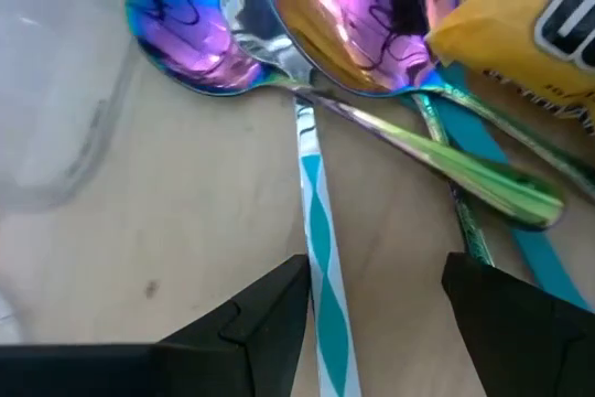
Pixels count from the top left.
The gripper-frame move from the fingertips to the striped straw near (x=317, y=225) is 0.7 in left, 0.6 in up and 0.2 in back.
